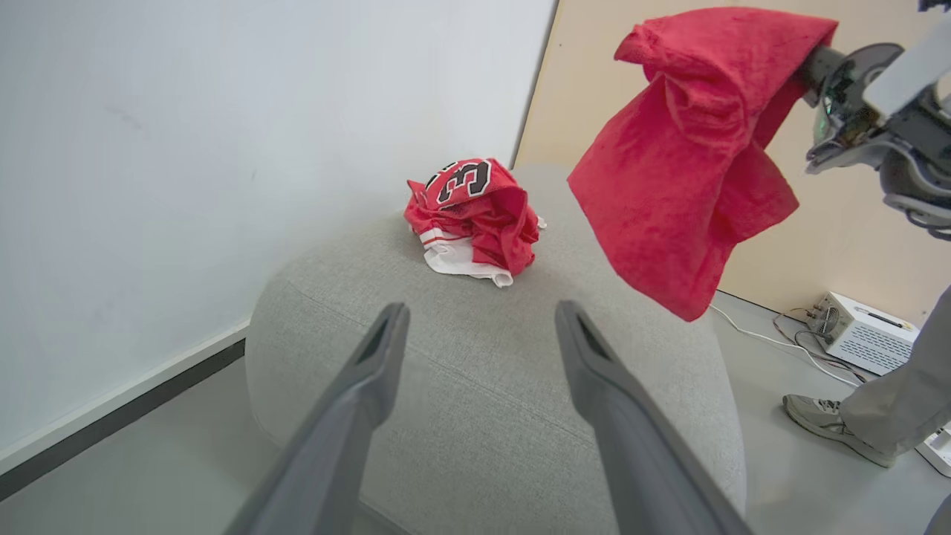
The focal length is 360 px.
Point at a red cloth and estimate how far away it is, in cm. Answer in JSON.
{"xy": [470, 203], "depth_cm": 40.4}
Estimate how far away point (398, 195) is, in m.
0.95
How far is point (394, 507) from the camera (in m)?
0.39
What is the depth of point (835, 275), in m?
1.21
